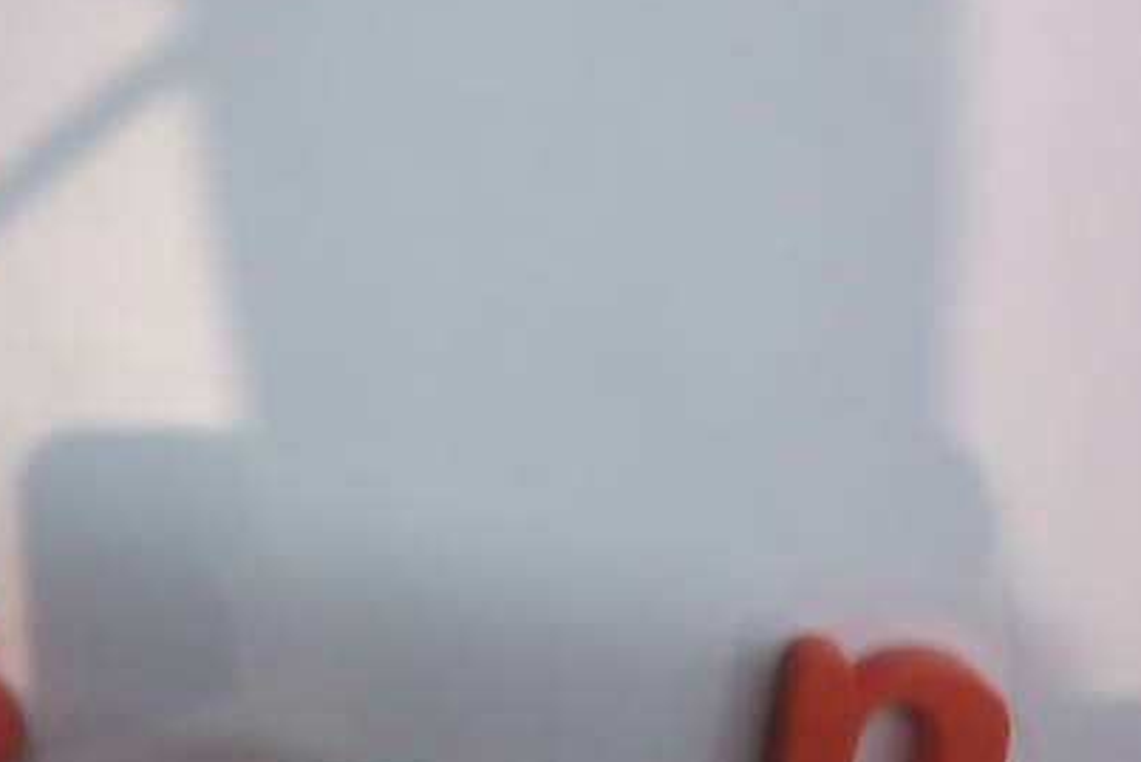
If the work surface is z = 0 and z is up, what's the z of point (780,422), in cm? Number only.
0.0

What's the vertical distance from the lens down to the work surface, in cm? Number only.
12.1

